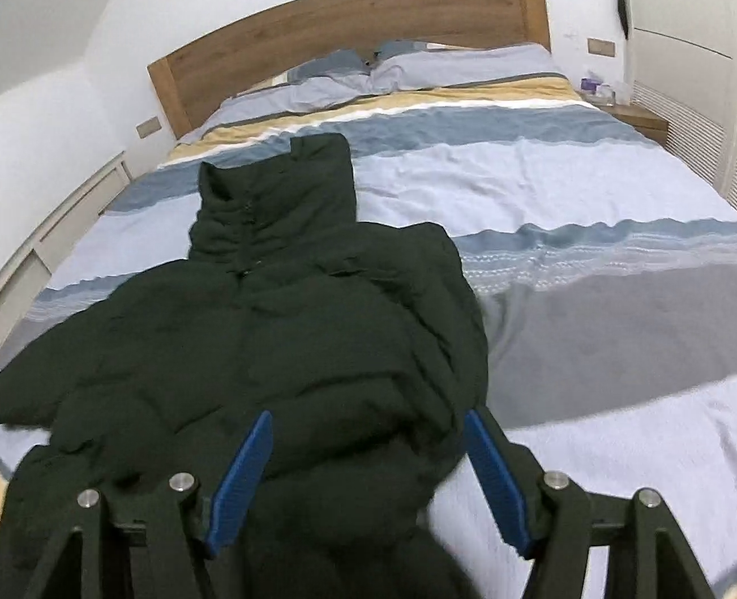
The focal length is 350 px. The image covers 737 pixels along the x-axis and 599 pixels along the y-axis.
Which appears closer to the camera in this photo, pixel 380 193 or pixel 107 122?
pixel 380 193

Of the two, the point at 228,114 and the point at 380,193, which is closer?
the point at 380,193

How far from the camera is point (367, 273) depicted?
296 millimetres

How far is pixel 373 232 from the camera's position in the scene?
0.384 m

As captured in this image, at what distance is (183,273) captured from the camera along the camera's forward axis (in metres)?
0.430

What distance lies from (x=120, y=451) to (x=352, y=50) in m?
1.546

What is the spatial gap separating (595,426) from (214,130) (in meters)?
1.451

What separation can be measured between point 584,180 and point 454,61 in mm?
834

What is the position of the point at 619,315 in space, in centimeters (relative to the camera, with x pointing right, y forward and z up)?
(24.7, 27.8, -1.2)

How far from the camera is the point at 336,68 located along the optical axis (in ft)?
3.794

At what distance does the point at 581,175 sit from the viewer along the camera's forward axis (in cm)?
48.3

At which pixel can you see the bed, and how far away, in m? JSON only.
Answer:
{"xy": [628, 289], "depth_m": 0.297}

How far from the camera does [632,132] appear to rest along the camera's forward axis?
0.619m

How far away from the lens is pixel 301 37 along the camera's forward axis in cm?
116.5

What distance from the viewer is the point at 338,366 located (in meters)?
0.218

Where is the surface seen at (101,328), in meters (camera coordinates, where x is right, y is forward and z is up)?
(-0.387, 0.395, -0.035)

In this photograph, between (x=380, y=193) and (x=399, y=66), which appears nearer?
(x=380, y=193)

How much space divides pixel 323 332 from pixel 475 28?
151.3 centimetres
